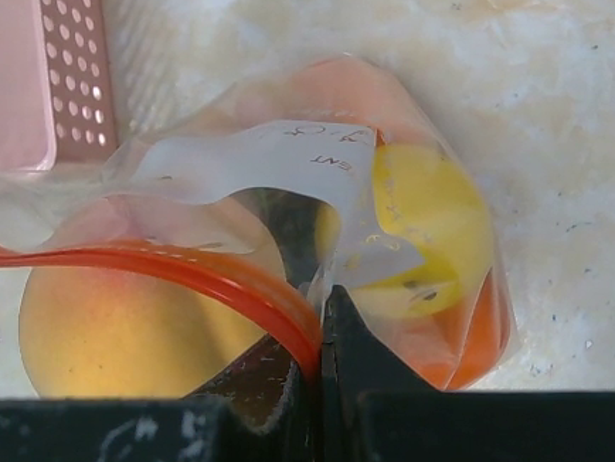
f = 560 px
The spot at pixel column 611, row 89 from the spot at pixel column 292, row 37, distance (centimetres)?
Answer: 19.9cm
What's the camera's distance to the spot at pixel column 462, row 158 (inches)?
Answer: 13.3in
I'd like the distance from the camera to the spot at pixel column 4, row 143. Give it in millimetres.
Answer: 304mm
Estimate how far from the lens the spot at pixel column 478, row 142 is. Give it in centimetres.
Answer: 33.5cm
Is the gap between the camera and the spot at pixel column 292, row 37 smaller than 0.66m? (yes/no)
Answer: yes
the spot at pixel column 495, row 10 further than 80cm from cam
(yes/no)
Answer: no
